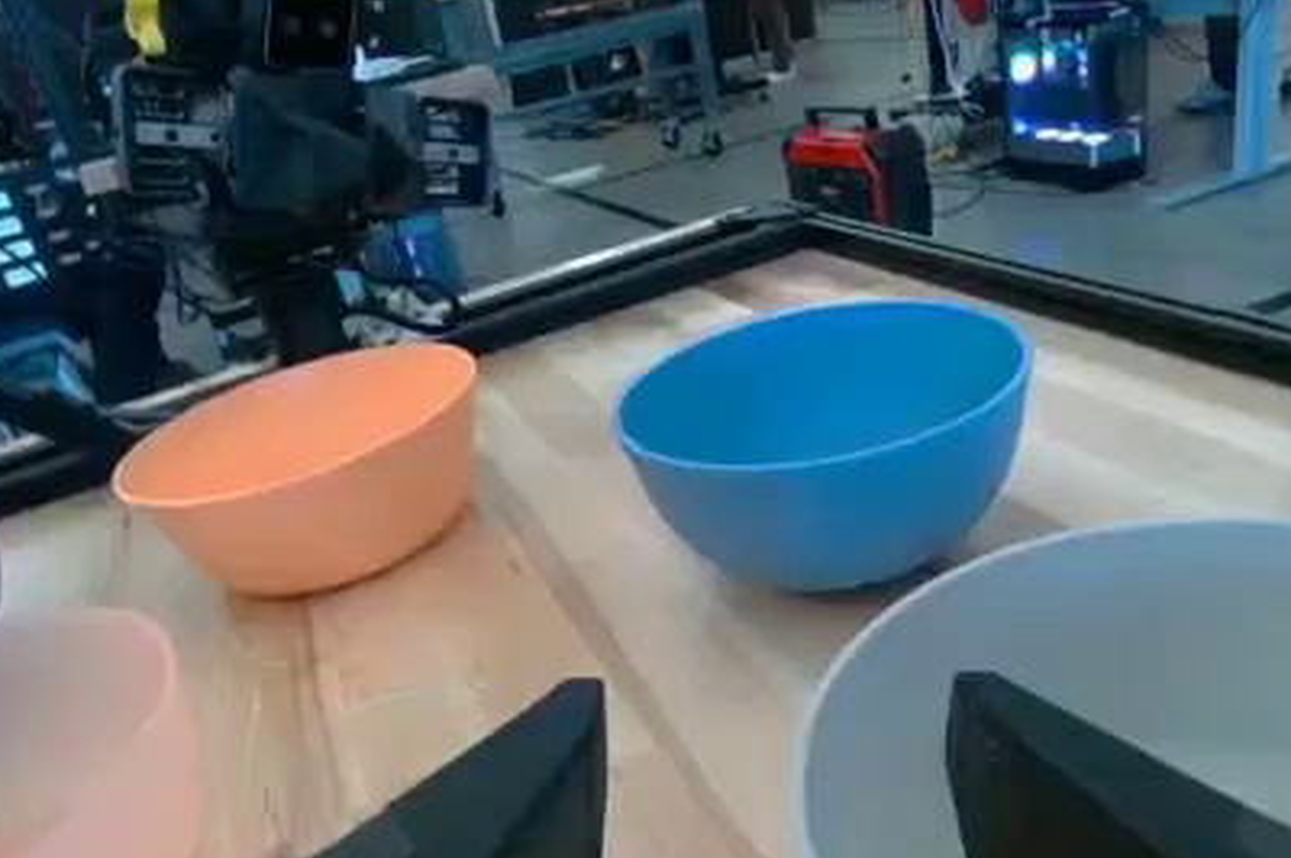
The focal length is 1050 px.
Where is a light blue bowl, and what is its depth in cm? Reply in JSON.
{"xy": [818, 430], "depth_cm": 44.6}
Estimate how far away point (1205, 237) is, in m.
2.823
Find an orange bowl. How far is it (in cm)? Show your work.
Position in the image: (337, 495)
Opposite edges: (158, 528), (473, 423)
Size in the image = √((473 - 158)² + (528 - 423)²) = 332 px
Physical size ≈ 13.6 cm
Depth = focal length · physical size / size in the image = 1050 · 13.6 / 332 = 43.0 cm
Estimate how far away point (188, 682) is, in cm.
42.0
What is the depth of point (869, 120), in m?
2.901
